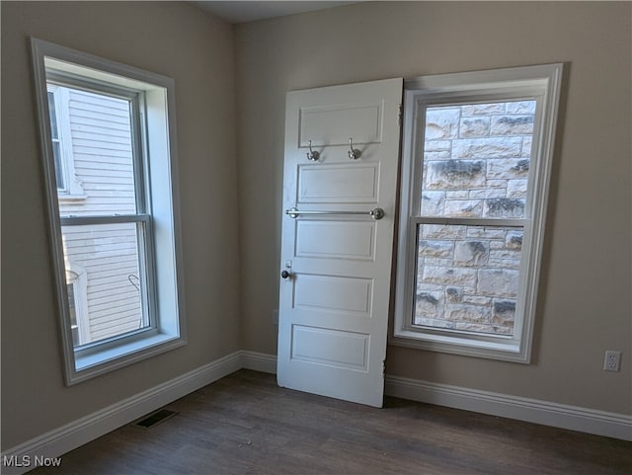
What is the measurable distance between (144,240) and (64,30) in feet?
4.12

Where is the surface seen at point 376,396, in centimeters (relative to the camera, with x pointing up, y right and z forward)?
(-105, 40, 260)

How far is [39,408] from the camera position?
76.9 inches

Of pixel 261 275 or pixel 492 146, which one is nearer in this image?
pixel 492 146

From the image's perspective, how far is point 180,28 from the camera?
258cm

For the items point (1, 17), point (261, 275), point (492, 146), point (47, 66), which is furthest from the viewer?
point (261, 275)

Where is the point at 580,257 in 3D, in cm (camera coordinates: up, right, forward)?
(-11, 151, 224)

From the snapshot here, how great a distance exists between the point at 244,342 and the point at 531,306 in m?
2.15

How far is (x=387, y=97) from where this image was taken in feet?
8.24

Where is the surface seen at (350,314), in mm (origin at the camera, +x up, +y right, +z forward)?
(-526, 233, 2682)

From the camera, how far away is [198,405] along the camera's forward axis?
8.63 ft

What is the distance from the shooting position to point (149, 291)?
269 cm

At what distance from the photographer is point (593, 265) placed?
222cm

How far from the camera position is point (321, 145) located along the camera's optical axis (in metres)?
2.72

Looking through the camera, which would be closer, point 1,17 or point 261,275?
point 1,17

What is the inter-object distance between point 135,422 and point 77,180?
1483mm

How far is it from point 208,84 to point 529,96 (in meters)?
2.12

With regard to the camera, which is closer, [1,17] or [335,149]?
[1,17]

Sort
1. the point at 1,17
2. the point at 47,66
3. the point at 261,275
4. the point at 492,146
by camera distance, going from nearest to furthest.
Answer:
the point at 1,17
the point at 47,66
the point at 492,146
the point at 261,275

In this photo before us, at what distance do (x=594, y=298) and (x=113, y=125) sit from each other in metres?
3.02

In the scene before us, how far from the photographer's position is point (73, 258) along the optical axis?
220 cm

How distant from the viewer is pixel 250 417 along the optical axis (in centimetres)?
248

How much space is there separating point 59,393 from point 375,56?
2.70 metres
